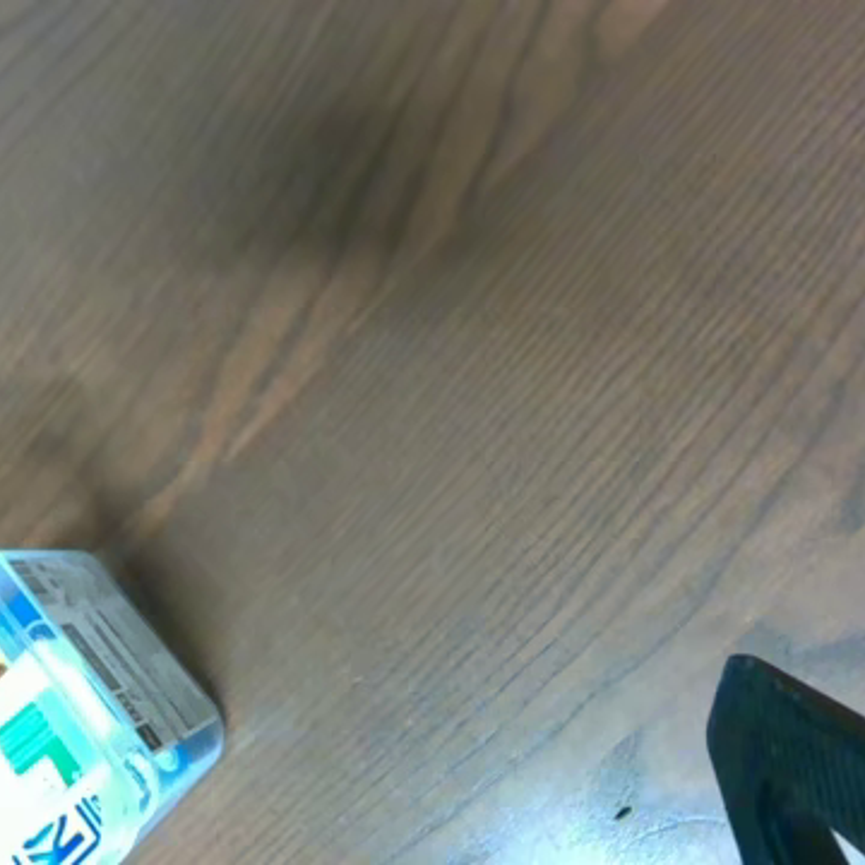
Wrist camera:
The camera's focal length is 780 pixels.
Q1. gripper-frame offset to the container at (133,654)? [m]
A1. Move the gripper 0.076 metres to the left, 0.137 metres down and 0.170 metres forward.

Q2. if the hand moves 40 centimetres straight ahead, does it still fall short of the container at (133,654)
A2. no

